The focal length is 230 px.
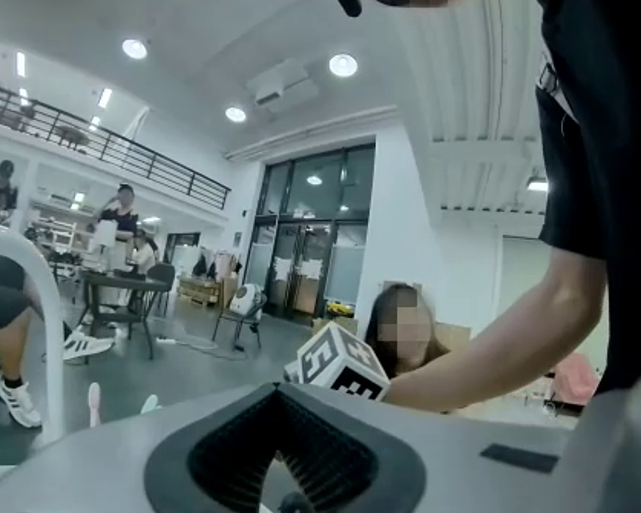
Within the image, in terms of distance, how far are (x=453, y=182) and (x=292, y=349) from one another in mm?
3240

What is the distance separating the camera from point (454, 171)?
282.3cm

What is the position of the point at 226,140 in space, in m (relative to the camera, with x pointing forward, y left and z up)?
(6.721, 2.930, 3.857)

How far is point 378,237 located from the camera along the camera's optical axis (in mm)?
4516

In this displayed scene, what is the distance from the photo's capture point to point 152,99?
4.353 m

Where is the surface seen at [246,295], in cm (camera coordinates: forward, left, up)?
(258.9, 86.6, -46.2)

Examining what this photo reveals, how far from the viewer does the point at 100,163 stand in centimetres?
343.2

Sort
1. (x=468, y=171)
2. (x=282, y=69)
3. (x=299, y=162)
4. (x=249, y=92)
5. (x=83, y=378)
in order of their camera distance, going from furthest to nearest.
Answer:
(x=299, y=162)
(x=249, y=92)
(x=282, y=69)
(x=468, y=171)
(x=83, y=378)

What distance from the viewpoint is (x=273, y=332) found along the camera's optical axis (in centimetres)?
379.1

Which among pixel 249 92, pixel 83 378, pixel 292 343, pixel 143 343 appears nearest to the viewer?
pixel 83 378

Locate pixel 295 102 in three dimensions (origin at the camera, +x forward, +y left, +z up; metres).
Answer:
(4.989, 0.469, 3.682)

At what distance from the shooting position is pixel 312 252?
5484mm

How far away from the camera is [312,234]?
559.8 cm

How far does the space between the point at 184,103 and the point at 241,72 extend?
6.419ft

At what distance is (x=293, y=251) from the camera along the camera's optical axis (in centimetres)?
570.7

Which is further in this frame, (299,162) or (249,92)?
(299,162)

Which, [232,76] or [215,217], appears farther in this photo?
[215,217]

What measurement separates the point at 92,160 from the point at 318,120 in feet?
17.745

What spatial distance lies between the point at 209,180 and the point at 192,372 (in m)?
6.217

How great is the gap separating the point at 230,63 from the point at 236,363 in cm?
599.8

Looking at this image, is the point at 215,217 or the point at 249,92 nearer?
the point at 249,92

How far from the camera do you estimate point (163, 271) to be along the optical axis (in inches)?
114.80

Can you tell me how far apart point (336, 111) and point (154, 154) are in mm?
4794
